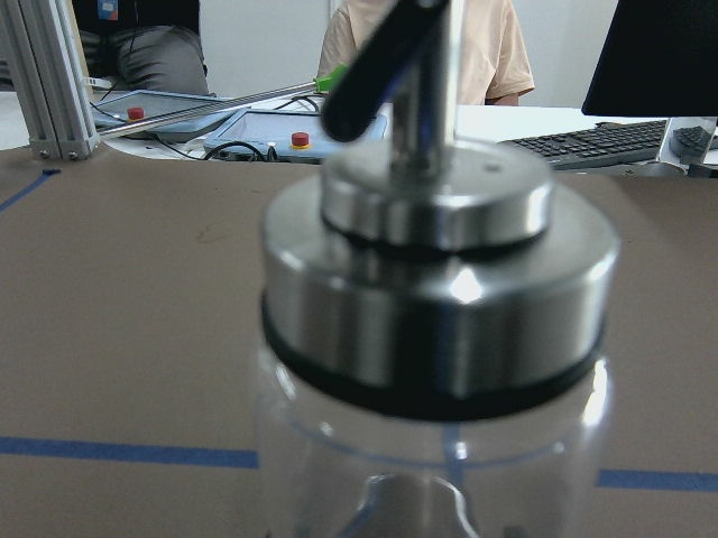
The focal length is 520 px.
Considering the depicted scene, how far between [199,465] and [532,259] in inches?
8.65

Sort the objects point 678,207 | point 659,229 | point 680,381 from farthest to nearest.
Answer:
1. point 678,207
2. point 659,229
3. point 680,381

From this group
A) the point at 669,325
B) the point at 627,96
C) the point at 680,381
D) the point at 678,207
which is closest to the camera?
the point at 680,381

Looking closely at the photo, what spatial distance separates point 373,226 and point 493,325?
0.079 metres

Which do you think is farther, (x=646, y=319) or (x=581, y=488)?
(x=646, y=319)

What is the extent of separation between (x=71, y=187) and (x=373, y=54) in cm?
44.5

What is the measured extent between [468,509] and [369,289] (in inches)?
4.22

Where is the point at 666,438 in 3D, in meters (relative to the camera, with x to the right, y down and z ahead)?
(0.160, 0.090, 0.270)

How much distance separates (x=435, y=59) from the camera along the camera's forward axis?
0.230 m

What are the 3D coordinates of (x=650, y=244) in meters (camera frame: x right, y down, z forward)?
(0.251, -0.019, 0.450)

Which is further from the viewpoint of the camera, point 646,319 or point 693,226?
point 693,226

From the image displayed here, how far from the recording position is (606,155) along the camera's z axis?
88.7cm

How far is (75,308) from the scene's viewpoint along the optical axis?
35.4cm

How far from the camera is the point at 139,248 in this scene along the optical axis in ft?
1.397

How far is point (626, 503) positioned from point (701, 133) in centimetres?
74.3

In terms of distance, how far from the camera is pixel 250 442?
0.862 feet

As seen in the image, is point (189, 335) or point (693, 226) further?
point (693, 226)

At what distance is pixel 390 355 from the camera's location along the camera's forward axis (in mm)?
247

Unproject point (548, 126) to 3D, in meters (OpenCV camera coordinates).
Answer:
(0.392, -0.295, 1.083)

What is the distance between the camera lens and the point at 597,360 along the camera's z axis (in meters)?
0.323

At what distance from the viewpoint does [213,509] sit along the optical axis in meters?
0.230

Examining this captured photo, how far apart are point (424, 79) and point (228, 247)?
249mm

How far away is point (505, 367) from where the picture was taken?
27.3 centimetres
